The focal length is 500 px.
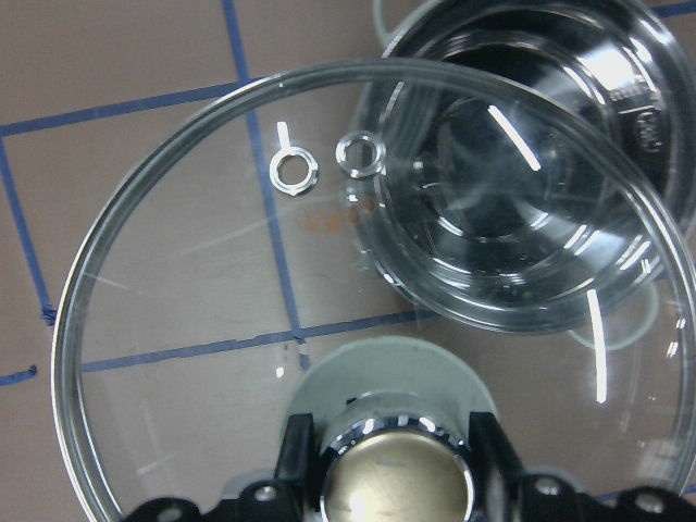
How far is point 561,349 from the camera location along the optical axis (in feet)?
1.619

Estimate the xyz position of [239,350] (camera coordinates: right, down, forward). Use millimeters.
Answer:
(-112, 90, 499)

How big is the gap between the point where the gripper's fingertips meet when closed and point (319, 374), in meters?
0.031

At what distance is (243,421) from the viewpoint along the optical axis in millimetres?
513

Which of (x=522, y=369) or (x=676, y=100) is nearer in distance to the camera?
(x=676, y=100)

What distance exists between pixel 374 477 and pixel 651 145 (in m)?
0.332

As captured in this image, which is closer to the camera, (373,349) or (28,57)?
(373,349)

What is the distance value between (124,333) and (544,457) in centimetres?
44.2

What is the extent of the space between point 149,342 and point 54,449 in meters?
0.161

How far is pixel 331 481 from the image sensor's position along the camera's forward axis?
13.3 centimetres

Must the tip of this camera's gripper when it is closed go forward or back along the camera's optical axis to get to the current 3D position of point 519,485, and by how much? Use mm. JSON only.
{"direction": "back", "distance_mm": 46}

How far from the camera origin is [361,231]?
333mm

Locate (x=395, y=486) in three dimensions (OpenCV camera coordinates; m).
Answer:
(0.011, 0.060, 0.133)

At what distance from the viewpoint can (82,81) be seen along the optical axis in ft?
1.478

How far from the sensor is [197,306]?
49.0cm

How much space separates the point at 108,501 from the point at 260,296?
29.1 centimetres

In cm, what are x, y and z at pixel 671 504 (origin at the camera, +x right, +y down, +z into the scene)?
(6.5, 5.0, 10.1)

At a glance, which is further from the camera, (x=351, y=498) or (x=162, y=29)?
(x=162, y=29)

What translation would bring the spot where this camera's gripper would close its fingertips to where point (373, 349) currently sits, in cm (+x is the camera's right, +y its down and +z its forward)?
(-0.5, -2.9, 0.5)

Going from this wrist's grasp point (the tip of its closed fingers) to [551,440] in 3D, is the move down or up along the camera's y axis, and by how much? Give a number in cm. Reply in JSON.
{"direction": "down", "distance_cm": 12.6}

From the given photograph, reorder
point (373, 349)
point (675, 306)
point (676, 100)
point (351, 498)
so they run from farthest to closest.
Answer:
point (676, 100), point (675, 306), point (373, 349), point (351, 498)

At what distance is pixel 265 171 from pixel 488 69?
21.1 cm

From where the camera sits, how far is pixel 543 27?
35.2 cm

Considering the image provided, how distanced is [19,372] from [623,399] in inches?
23.94

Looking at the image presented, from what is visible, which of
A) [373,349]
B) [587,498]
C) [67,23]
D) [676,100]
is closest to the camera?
[587,498]

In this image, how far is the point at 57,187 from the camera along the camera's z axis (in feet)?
1.541

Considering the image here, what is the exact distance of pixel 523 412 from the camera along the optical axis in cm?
50.7
